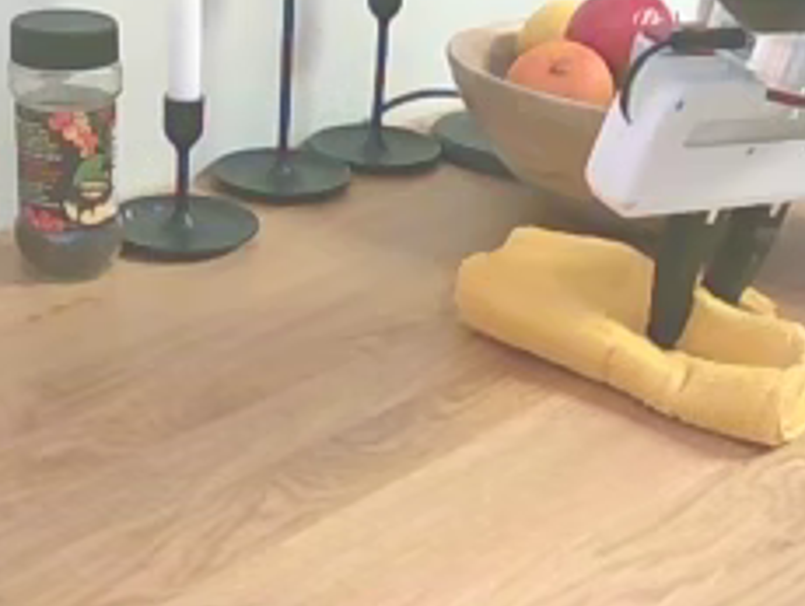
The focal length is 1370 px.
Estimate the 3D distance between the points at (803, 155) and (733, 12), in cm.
19.0
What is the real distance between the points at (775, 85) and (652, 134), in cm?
7.5
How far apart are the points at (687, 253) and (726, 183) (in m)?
0.05
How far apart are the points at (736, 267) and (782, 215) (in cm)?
3.8
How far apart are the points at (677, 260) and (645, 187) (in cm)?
8.0
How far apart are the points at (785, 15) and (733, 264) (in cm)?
25.4
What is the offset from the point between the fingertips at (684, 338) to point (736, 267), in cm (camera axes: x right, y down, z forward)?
2.3, -4.0, -2.3
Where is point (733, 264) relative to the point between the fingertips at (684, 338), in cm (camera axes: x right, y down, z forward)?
2.2, -4.2, -2.1
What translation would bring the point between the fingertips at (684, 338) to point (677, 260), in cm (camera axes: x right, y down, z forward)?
-1.9, -4.3, -4.9
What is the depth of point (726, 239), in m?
0.78
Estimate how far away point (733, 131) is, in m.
0.70
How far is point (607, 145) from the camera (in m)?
0.69
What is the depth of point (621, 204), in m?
0.69
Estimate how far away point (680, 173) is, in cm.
69.5
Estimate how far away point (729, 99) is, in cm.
68.2
